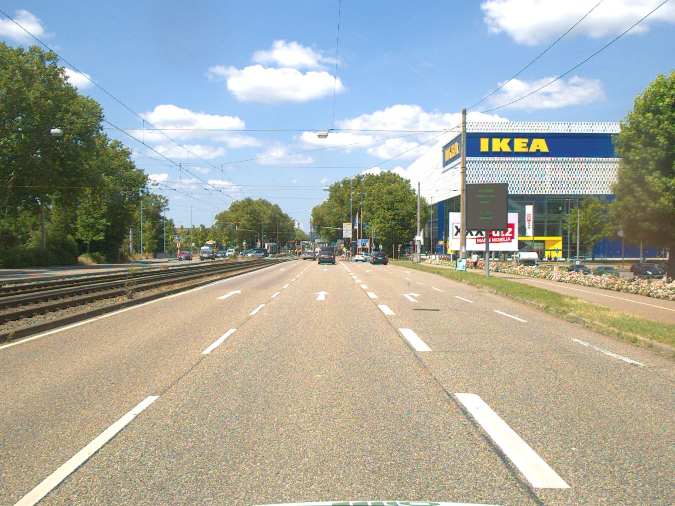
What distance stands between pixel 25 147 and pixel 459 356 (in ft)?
175

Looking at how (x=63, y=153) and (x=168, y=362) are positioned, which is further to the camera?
(x=63, y=153)

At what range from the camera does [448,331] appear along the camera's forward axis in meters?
12.9

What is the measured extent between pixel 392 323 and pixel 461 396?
7150 millimetres

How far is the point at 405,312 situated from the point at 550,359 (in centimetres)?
730

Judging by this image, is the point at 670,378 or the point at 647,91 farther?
the point at 647,91

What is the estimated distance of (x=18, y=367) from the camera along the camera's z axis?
8941mm

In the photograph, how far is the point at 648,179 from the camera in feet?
83.1

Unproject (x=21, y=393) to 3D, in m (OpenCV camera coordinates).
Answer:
(-3.32, 1.41, 7.24)

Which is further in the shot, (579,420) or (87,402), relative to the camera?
(87,402)

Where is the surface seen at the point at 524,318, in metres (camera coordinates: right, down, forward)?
(4.33, 1.46, 15.75)

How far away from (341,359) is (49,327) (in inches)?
245

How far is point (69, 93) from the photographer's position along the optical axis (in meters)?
59.1

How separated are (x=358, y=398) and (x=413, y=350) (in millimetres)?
3608

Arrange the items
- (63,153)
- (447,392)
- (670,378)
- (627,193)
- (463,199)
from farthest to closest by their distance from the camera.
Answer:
(63,153)
(463,199)
(627,193)
(670,378)
(447,392)

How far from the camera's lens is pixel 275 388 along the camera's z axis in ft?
24.5

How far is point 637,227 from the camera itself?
2631 cm

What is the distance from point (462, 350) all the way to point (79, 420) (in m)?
5.98

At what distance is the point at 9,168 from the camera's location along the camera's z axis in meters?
58.4

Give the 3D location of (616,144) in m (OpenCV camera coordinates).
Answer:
(11.22, -4.15, 27.17)

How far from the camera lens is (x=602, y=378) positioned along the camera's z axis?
329 inches

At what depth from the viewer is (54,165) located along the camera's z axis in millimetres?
58909

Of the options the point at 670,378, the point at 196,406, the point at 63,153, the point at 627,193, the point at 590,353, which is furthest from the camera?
the point at 63,153
